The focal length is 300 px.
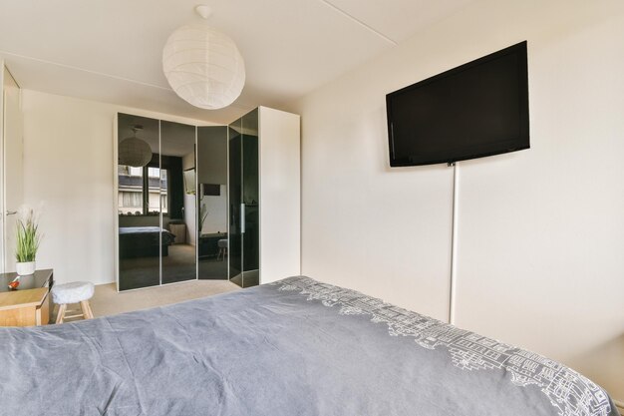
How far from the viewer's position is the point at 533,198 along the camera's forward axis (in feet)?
6.27

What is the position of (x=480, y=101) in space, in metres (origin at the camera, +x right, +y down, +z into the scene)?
(1.14, -0.72, 2.01)

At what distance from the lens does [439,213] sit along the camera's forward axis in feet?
7.97

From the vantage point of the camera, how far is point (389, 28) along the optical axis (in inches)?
98.2

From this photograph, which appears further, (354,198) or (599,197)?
(354,198)

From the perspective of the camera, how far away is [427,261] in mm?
2516

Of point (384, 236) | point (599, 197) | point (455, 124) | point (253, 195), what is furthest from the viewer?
point (253, 195)

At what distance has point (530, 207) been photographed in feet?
6.32

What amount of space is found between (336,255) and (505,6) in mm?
2631

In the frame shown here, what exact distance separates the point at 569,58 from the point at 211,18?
2458 mm

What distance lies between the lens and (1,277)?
2.70 meters

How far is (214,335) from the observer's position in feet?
4.21

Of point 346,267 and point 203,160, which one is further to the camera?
point 203,160

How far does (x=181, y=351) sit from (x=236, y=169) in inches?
137

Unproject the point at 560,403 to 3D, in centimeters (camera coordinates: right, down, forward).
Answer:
(74, 58, 88)

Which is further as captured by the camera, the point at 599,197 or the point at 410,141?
the point at 410,141

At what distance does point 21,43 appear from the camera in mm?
2654

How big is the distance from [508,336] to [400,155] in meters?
1.56

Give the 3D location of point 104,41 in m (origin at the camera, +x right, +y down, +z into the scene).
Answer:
(-1.86, -1.49, 2.64)

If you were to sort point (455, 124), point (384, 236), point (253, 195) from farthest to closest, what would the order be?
point (253, 195) → point (384, 236) → point (455, 124)

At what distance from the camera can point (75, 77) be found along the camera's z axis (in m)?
3.37

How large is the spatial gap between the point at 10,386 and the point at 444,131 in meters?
2.60

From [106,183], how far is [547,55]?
201 inches
